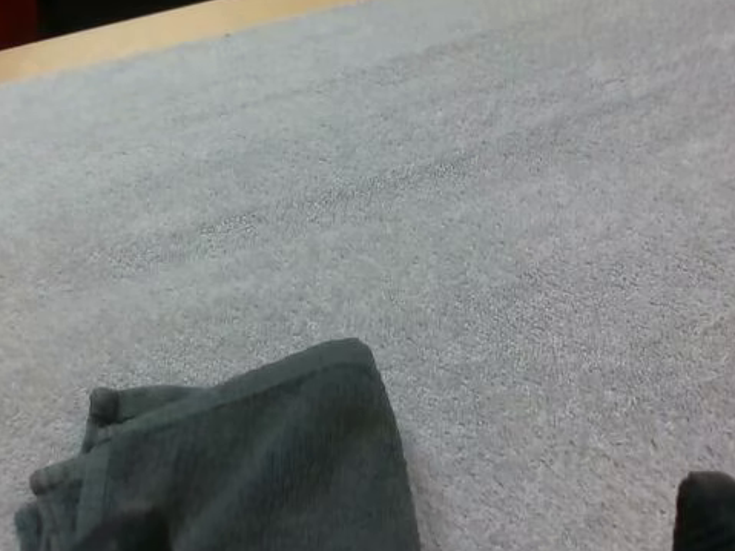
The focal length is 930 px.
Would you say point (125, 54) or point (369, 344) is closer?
point (369, 344)

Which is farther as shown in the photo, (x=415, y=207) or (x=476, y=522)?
(x=415, y=207)

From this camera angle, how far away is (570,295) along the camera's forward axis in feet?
1.151

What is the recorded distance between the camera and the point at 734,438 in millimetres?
299

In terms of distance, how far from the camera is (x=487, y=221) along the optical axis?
0.385m

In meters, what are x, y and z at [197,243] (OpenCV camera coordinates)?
(-0.071, -0.013, 0.393)

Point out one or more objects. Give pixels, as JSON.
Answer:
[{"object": "folded towel", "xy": [266, 527]}]

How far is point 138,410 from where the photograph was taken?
0.316 m

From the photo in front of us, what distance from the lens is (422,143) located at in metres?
0.427

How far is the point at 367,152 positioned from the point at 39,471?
200 millimetres

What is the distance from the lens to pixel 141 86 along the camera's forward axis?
48.3 centimetres

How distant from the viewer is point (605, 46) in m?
0.467

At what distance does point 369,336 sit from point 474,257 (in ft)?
0.188

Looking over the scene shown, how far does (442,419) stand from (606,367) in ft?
0.200

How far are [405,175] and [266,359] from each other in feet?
0.378

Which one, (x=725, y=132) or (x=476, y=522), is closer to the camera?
(x=476, y=522)

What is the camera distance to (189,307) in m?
0.366

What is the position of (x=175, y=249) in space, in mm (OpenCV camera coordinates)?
(-80, -11, 391)
